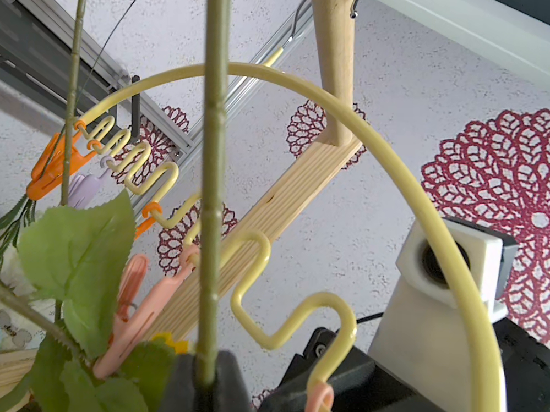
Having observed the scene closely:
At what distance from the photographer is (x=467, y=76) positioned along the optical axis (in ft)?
2.636

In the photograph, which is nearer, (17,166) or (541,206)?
(17,166)

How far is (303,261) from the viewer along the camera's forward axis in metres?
0.784

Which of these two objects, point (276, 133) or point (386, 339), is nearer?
point (386, 339)

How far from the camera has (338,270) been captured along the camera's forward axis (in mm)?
772

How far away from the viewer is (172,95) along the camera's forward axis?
2.351 ft

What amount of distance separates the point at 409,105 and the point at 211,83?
81.6cm

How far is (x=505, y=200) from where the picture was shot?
75.5 cm

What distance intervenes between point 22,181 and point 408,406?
2.088 feet

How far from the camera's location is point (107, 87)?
1.758ft

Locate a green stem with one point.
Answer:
(214, 178)

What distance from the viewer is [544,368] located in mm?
249

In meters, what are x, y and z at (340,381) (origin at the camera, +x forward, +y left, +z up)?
(0.208, -0.031, -0.083)

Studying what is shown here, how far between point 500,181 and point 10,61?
2.640 feet

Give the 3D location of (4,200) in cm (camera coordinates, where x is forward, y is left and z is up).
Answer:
(56.8, 46.3, 0.7)

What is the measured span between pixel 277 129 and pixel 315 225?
22.5 cm

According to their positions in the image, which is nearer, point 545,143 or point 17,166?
point 17,166

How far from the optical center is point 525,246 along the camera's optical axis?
74.1 centimetres
